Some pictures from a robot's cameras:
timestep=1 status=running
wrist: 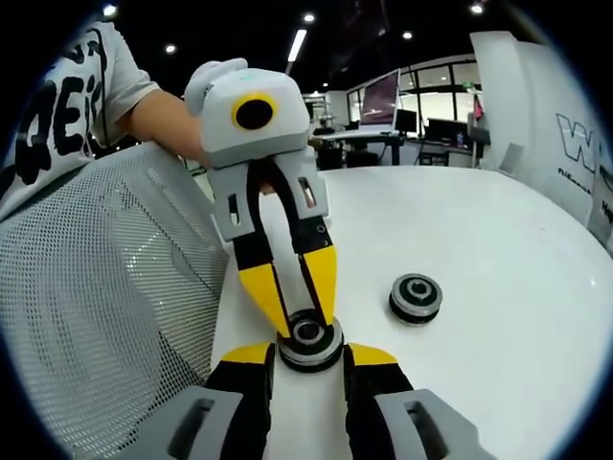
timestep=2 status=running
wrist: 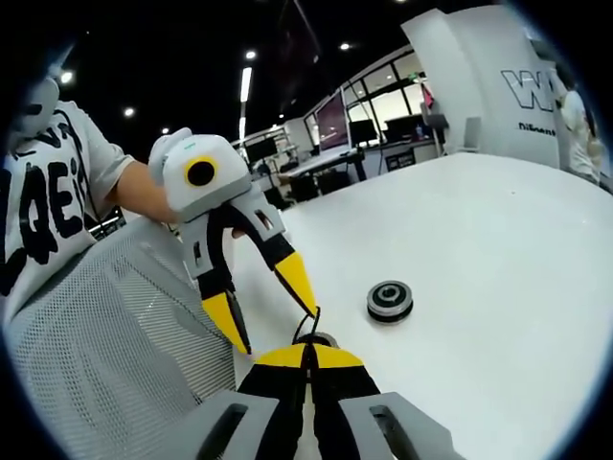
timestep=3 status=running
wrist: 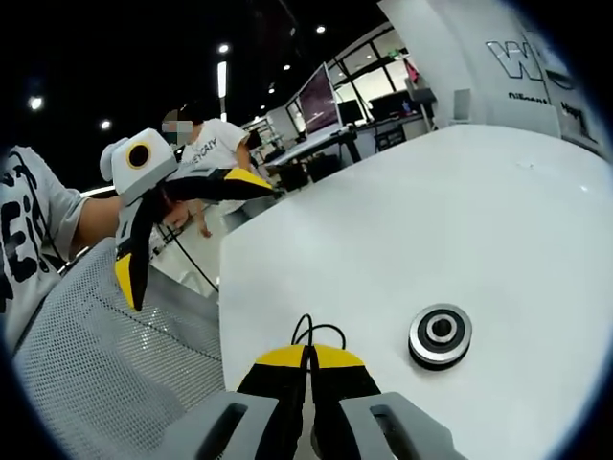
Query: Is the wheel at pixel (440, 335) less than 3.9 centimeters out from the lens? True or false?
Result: false
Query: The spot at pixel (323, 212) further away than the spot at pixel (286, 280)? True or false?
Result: true
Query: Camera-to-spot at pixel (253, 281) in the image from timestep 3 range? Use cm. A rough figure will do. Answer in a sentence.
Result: Measured from the camera, the spot at pixel (253, 281) in the image from timestep 3 is 26 centimeters away.
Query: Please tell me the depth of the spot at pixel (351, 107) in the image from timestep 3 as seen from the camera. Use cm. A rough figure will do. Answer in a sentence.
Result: The depth of the spot at pixel (351, 107) in the image from timestep 3 is 203 centimeters.
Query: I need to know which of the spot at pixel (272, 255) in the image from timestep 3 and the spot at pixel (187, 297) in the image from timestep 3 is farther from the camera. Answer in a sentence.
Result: Given the spot at pixel (272, 255) in the image from timestep 3 and the spot at pixel (187, 297) in the image from timestep 3, the farther one from the lens is the spot at pixel (272, 255) in the image from timestep 3.
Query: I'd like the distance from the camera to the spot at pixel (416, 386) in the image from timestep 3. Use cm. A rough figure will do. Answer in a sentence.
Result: The spot at pixel (416, 386) in the image from timestep 3 has a depth from the camera of 9 centimeters.
